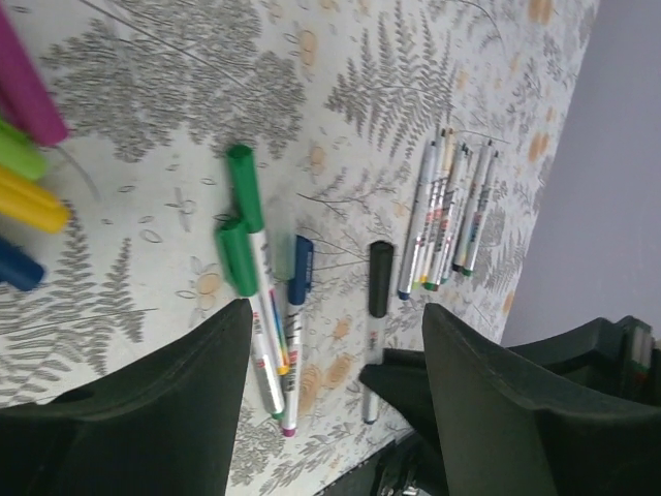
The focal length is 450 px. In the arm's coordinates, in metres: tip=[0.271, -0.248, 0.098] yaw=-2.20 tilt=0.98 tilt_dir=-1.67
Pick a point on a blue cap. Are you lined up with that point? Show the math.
Blue cap: pixel (300, 283)
Spot straight below the gripper: (182, 241)
Error right in the image: about 0.064 m
Error up in the image: about -0.047 m
Image right, in the arm's axes = (cos(yaw), sin(yaw)) = (cos(-2.20), sin(-2.20)) = (-0.589, -0.808)
Image up, in the arm's axes = (-sin(yaw), cos(yaw)) = (0.808, -0.589)
Move = error right * image right + error up * image up = 0.064 * (-0.589, -0.808) + (-0.047) * (0.808, -0.589) = (-0.076, -0.024) m
New position = tip + move = (0.271, -0.248) + (-0.076, -0.024) = (0.195, -0.272) m
Distance to move = sqrt((-0.076)^2 + (-0.024)^2) = 0.080 m
Lined up (within 0.02 m)? 0.080 >= 0.02, so no
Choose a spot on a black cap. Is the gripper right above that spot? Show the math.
Black cap: pixel (381, 250)
Spot straight below the gripper: (182, 241)
Error right in the image: about 0.049 m
Error up in the image: about -0.001 m
Image right, in the arm's axes = (cos(yaw), sin(yaw)) = (cos(-2.20), sin(-2.20)) = (-0.589, -0.808)
Image up, in the arm's axes = (-sin(yaw), cos(yaw)) = (0.808, -0.589)
Move = error right * image right + error up * image up = 0.049 * (-0.589, -0.808) + (-0.001) * (0.808, -0.589) = (-0.030, -0.039) m
New position = tip + move = (0.271, -0.248) + (-0.030, -0.039) = (0.241, -0.287) m
Distance to move = sqrt((-0.030)^2 + (-0.039)^2) = 0.049 m
Lined up (within 0.02 m)? 0.049 >= 0.02, so no
